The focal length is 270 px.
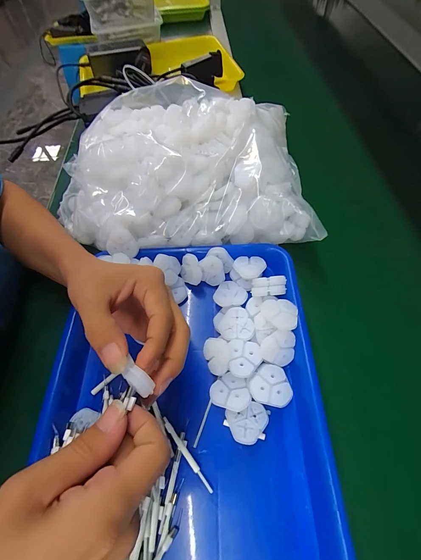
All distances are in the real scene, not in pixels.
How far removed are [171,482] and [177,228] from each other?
254 mm

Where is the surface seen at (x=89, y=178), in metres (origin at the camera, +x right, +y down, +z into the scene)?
(-0.152, -0.128, 0.340)

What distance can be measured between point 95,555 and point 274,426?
0.558 ft

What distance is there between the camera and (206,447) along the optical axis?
0.800 feet

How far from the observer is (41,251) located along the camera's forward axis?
280 millimetres

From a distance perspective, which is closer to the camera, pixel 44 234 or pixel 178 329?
pixel 178 329

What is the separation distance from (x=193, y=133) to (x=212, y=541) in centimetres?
41.7

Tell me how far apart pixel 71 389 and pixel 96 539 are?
0.187 m

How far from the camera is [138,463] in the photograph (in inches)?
5.81

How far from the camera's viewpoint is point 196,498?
8.88 inches

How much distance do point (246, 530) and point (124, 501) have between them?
0.459 ft

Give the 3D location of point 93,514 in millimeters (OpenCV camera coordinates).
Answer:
(-55, 110, 126)

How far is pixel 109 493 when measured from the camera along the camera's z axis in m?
0.132

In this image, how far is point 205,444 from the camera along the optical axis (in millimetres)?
245

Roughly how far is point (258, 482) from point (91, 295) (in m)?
0.209

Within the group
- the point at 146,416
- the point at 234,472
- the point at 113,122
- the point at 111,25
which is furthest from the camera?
the point at 111,25

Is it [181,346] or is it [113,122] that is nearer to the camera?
[181,346]

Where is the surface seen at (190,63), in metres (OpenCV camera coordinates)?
(-0.037, -0.402, 0.501)

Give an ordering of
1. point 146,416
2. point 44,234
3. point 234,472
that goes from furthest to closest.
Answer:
point 44,234 > point 234,472 > point 146,416

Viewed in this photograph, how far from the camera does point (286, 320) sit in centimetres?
26.1

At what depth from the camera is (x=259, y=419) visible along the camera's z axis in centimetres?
24.5

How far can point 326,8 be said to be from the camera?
40.35 inches

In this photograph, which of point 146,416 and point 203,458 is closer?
point 146,416
